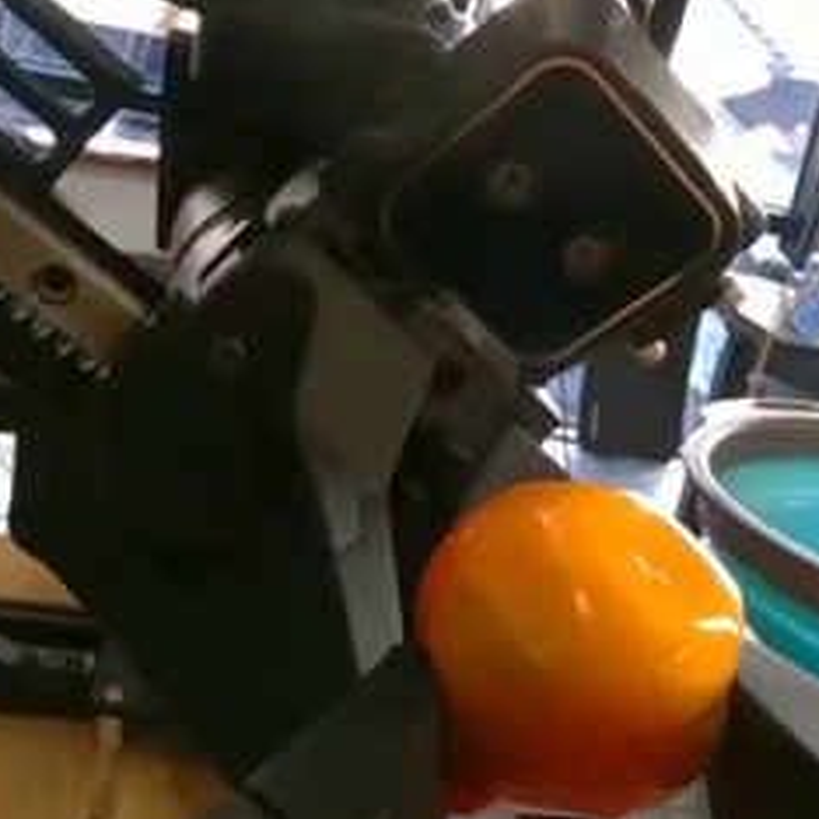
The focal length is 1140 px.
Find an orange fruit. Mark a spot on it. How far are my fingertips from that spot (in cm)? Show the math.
Where the fingertips would meet: pixel (590, 676), depth ≈ 10.9 cm
Orange fruit: pixel (579, 614), depth ≈ 9.1 cm
Ahead = object depth - fingertip depth = 9.1 - 10.9 = -1.8 cm
Right of the fingertips ≈ -0.3 cm
Down from the fingertips ≈ -0.8 cm
Distance = √(ahead² + right² + down²) = √((-1.8)² + (-0.3)² + (-0.8)²) = 2.0 cm
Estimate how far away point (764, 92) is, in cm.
344.4
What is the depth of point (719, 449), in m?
0.396
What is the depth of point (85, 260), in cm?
15.6
